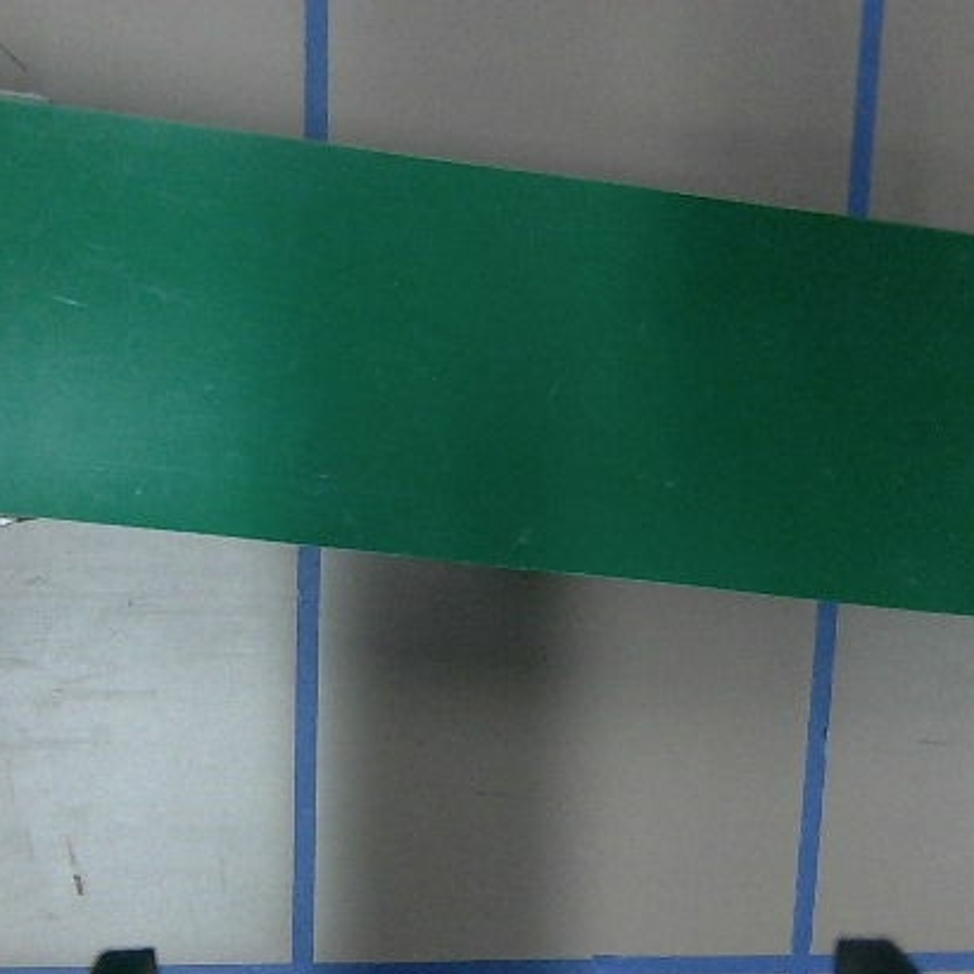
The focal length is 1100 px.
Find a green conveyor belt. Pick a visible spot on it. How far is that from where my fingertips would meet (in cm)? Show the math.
Where the fingertips would meet: at (485, 968), depth: about 16.0 cm
Green conveyor belt: at (5, 307), depth: about 40.6 cm
Forward = object depth - fingertip depth = 40.6 - 16.0 = 24.6 cm
Right of the fingertips: about -15.9 cm
Down from the fingertips: about -15.5 cm
Total distance = sqrt(forward^2 + right^2 + down^2) = sqrt(24.6^2 + (-15.9)^2 + (-15.5)^2) = 33.1 cm
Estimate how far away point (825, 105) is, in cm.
48.6
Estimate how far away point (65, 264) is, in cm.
40.6
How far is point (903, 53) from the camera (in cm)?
48.6
